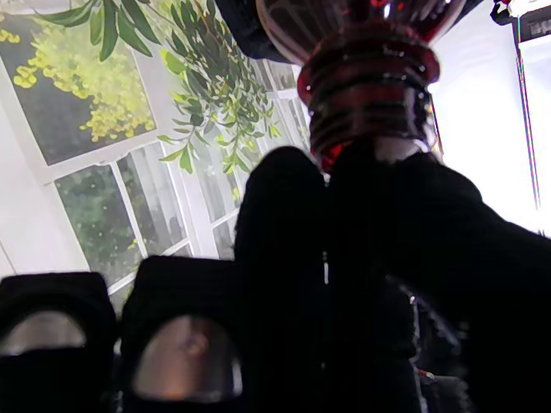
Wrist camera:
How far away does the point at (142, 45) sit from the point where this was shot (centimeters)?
62.5 centimeters
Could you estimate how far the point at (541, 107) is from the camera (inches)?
100.1 inches
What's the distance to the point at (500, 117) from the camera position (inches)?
103.5 inches
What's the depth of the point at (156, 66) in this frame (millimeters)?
645 millimeters
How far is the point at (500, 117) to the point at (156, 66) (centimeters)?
250.4 centimeters
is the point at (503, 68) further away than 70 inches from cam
yes
